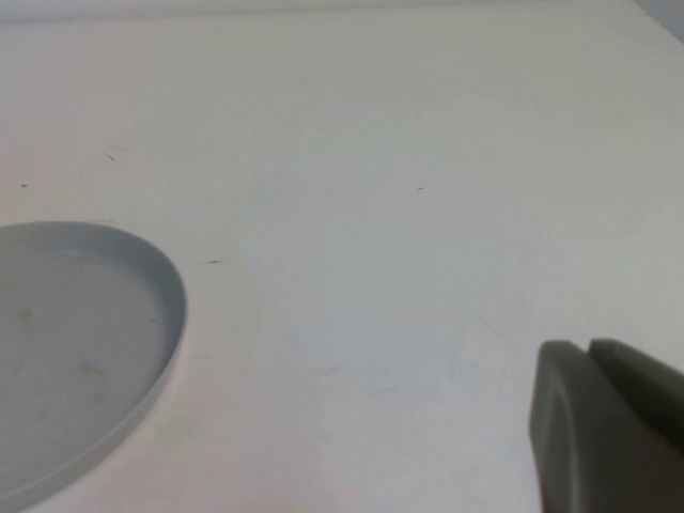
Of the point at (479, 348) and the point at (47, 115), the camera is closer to the point at (479, 348).
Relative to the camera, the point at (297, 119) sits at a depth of 51.2 cm.
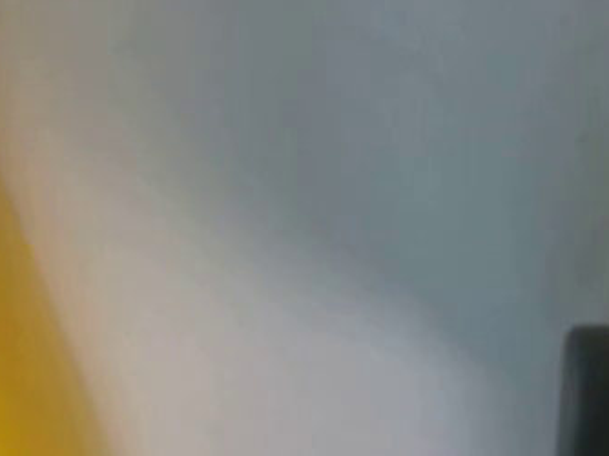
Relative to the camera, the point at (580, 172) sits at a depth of 13.8 cm.
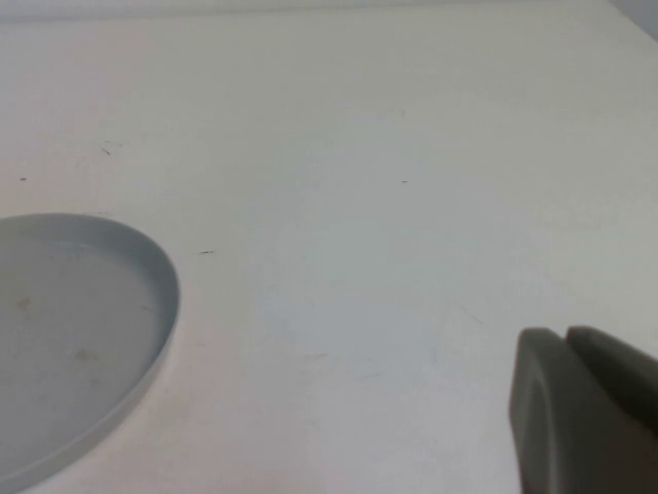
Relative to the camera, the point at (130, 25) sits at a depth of 67.4 cm.
